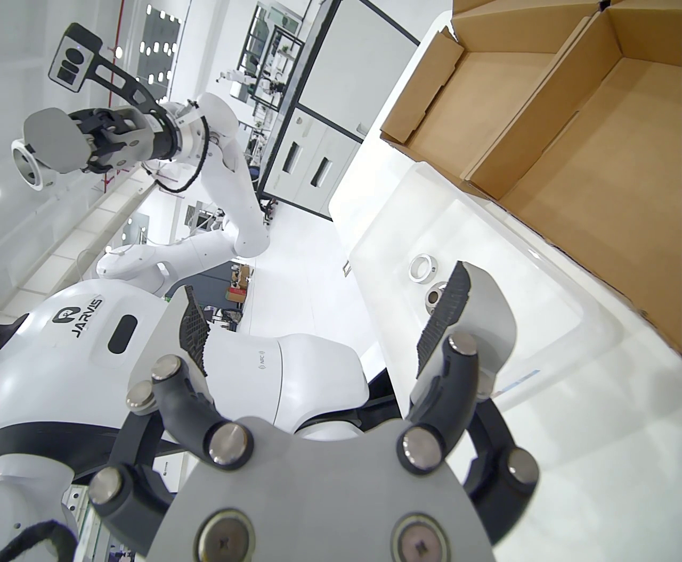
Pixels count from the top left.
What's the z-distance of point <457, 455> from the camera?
Around 29.3 centimeters
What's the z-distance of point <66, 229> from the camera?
Around 484.6 centimeters
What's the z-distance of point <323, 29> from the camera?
Around 79.2 centimeters
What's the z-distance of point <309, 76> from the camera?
Around 86.4 centimeters
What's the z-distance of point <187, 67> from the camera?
Around 519.3 centimeters
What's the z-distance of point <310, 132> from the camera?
Around 93.8 centimeters
